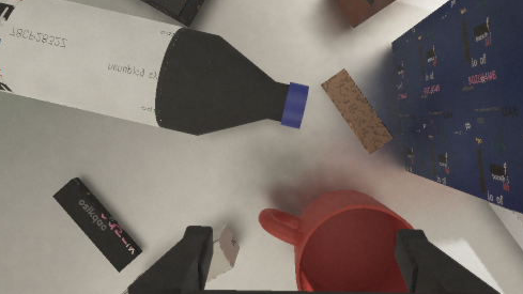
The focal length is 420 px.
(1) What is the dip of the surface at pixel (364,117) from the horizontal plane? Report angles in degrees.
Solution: About 0°
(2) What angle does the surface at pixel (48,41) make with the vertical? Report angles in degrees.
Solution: About 85°
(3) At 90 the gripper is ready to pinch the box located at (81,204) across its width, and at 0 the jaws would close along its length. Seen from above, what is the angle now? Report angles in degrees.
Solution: About 47°
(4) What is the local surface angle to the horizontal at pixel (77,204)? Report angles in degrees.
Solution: About 0°
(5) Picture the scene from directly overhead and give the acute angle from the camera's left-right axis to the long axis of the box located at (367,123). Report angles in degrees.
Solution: About 55°
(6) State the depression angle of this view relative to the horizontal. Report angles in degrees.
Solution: About 86°
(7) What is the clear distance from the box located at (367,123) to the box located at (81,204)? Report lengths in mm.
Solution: About 181 mm
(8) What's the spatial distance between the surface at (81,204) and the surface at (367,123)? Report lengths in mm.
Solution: About 218 mm
